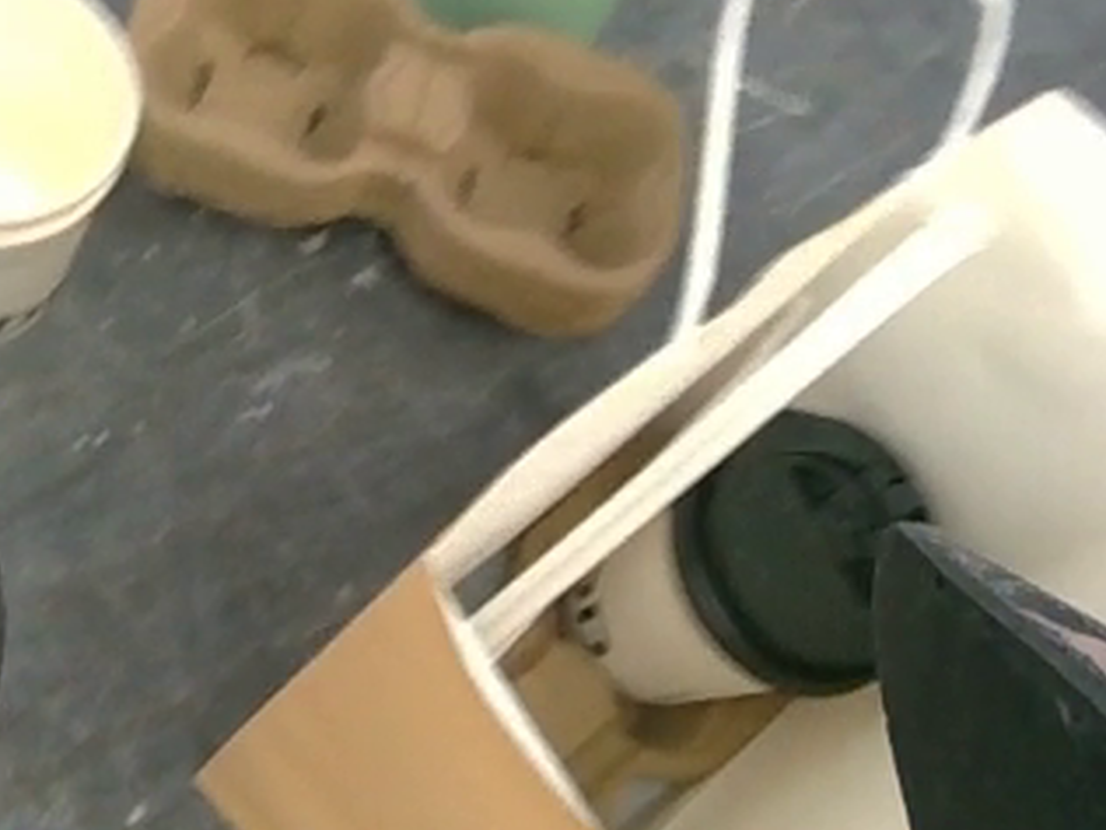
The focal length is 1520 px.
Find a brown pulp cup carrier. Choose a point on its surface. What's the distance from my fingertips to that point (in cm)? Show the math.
Where the fingertips would meet: pixel (431, 565), depth: about 14.9 cm
Brown pulp cup carrier: pixel (330, 110), depth: about 57.9 cm
Forward = object depth - fingertip depth = 57.9 - 14.9 = 43.0 cm
Right of the fingertips: about -4.4 cm
Down from the fingertips: about -12.0 cm
Straight-line distance = sqrt(forward^2 + right^2 + down^2) = sqrt(43.0^2 + (-4.4)^2 + (-12.0)^2) = 44.9 cm
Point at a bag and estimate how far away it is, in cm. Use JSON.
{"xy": [1020, 320], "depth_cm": 41.0}
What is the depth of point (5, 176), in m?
0.435
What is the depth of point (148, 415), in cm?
55.4
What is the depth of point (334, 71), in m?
0.589
